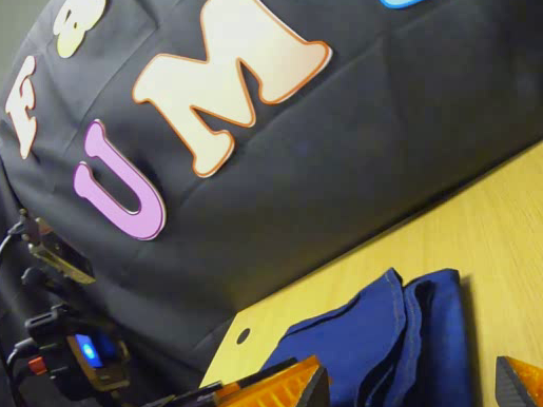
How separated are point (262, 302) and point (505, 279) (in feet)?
2.13

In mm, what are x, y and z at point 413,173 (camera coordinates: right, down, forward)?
(231, -59, 518)

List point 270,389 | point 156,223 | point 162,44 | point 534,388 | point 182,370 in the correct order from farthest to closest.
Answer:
point 182,370
point 156,223
point 162,44
point 270,389
point 534,388

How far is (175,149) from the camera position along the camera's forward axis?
65.8cm

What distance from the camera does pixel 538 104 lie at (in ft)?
1.25

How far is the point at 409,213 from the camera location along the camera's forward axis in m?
0.56

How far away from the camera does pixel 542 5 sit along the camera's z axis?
29.7cm

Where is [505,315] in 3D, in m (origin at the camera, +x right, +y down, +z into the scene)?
(0.204, 0.119, 0.236)

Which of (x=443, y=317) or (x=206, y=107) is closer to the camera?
(x=443, y=317)

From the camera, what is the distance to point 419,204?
546 millimetres

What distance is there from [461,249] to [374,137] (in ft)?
0.80

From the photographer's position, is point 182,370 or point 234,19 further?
point 182,370

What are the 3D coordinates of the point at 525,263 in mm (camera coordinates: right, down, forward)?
(249, 68, 262)

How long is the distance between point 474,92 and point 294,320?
543 mm

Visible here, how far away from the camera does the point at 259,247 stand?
70.8 centimetres

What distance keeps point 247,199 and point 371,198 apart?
23.6cm

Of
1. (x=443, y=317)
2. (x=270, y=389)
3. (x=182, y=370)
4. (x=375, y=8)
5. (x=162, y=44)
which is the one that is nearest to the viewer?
(x=270, y=389)

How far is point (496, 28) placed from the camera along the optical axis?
1.148ft

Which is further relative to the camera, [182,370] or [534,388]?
[182,370]

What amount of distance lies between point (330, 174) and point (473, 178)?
246 mm

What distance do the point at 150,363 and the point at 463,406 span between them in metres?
1.12

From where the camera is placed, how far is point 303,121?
0.53m

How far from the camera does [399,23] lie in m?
0.41
